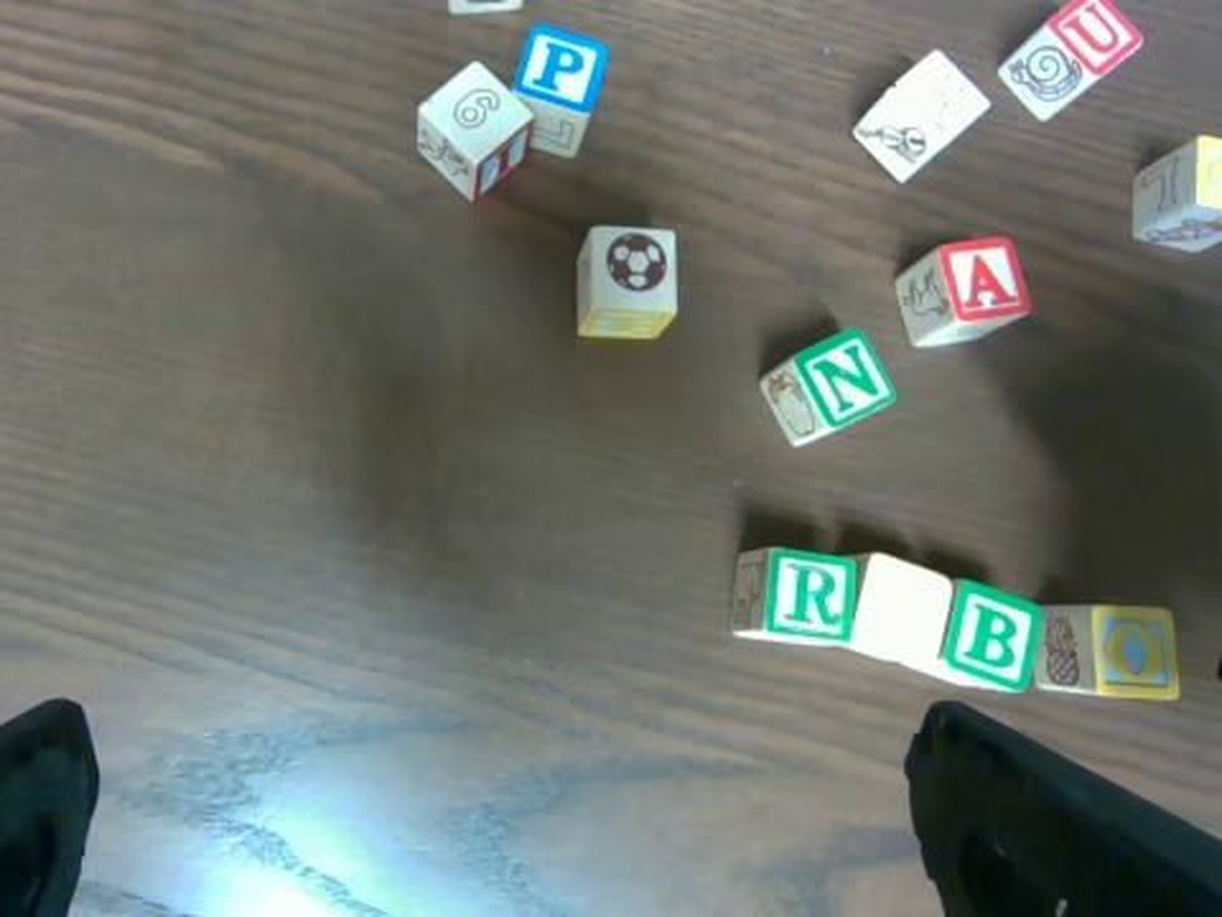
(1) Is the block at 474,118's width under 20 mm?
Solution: No.
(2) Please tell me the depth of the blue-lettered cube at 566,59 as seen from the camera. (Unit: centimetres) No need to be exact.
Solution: 30 cm.
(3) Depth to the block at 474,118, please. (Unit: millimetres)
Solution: That's 289 mm.
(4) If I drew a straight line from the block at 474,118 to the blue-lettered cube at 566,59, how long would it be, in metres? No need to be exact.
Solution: Looks like 0.04 m.
